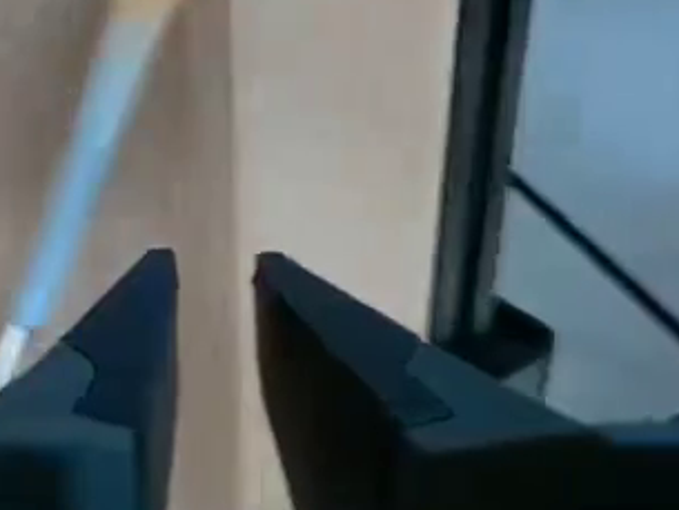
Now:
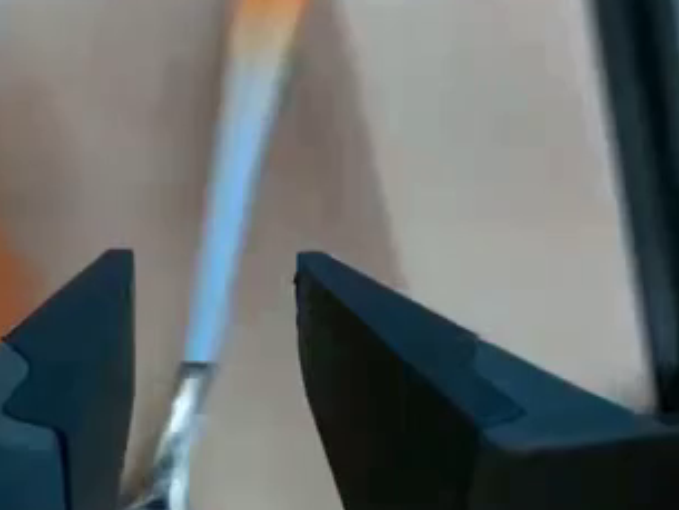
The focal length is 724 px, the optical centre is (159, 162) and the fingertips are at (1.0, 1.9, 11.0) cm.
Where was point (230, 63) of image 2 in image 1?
[108, 19]
